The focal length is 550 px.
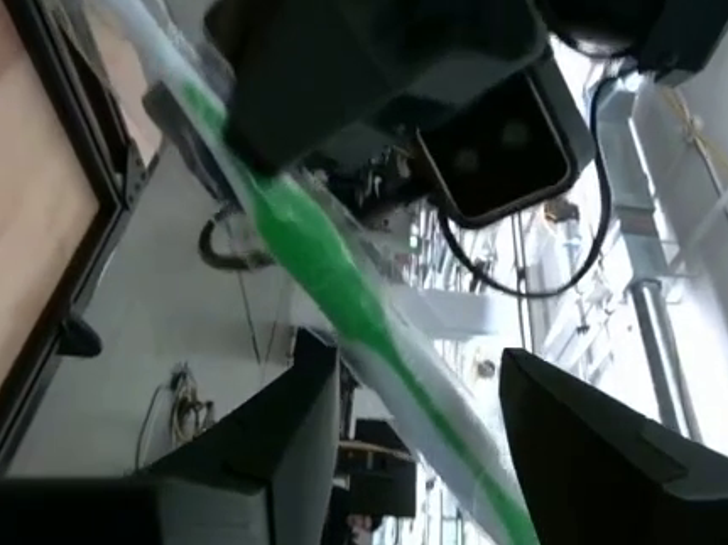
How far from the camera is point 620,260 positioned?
389.6 centimetres

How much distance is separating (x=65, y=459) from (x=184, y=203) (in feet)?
5.13

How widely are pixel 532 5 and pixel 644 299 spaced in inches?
159.48

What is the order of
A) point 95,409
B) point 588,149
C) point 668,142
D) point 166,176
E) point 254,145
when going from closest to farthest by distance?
point 254,145
point 588,149
point 95,409
point 166,176
point 668,142

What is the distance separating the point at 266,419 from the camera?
0.07 m

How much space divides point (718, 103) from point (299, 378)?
409.0 centimetres

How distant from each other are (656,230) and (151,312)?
3.38m

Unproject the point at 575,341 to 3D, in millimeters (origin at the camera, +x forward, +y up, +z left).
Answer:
(4090, -520, -1583)

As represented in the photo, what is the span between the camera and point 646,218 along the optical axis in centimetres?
390.5

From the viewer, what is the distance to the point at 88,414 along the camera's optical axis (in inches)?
93.24

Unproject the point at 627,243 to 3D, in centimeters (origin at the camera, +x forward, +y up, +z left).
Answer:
(385.4, 20.3, -186.4)

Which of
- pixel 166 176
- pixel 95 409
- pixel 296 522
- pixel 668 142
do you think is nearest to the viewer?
pixel 296 522

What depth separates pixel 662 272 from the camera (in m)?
3.73

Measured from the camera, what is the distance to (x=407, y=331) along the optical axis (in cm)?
10.1

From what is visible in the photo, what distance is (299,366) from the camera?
3.71 inches

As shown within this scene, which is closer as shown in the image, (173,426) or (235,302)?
(173,426)

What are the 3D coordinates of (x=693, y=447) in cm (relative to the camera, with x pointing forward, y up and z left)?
(6.4, -2.1, -3.9)

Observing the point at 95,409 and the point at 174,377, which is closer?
the point at 95,409

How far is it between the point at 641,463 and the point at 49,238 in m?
0.58

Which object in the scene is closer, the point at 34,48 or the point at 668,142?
the point at 34,48

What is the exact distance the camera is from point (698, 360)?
336.9 cm

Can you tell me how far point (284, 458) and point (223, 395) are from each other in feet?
14.98

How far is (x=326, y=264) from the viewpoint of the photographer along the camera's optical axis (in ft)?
0.31
